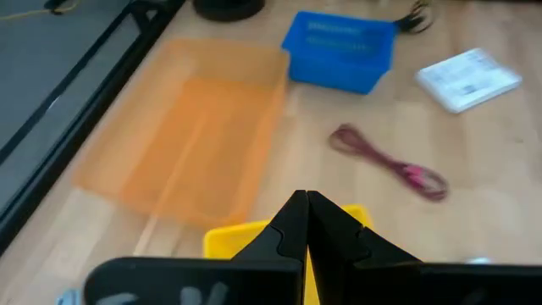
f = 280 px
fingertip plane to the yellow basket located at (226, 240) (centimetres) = 12
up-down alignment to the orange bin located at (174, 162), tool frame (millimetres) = 77 down
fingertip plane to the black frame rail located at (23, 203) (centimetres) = 19
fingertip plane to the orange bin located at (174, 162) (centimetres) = 24
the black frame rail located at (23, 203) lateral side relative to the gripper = left
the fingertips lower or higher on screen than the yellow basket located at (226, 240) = higher
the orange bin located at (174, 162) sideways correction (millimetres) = 143 to the left
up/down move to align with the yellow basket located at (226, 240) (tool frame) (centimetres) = 11 down
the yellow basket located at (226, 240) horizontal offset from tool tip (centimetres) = 6 to the left
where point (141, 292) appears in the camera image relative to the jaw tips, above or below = below
